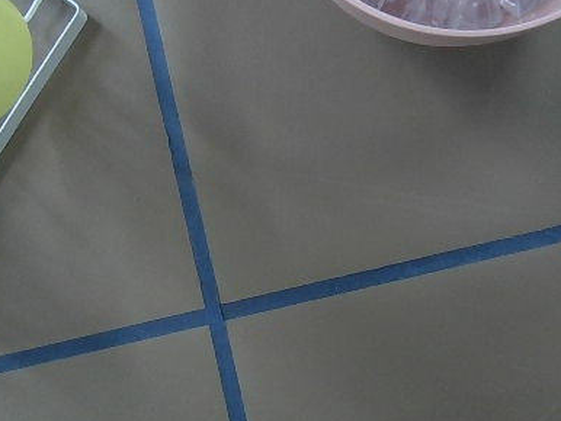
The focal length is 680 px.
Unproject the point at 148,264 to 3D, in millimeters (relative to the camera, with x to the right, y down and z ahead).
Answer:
(-79, 33, 407)

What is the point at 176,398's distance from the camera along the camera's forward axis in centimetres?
40.0

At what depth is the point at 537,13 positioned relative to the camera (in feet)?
1.188

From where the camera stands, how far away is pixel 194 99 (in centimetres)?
41.2

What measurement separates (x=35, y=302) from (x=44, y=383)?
4.8 centimetres

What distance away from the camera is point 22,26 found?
344 millimetres

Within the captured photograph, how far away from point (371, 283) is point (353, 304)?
0.62 inches

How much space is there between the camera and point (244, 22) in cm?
41.4

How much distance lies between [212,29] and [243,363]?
0.203 m

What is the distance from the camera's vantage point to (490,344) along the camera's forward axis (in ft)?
1.289

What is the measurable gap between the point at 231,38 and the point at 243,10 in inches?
0.73

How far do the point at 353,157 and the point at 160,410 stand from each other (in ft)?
0.618

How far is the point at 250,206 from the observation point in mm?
406

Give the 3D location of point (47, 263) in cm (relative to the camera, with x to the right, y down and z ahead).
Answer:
(-14.1, 3.2, 41.0)

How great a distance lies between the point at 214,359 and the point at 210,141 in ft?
0.427

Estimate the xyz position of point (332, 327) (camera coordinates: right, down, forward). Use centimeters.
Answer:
(3.0, 6.9, 39.8)

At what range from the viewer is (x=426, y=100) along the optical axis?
0.405 metres

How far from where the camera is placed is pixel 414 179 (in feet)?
1.318
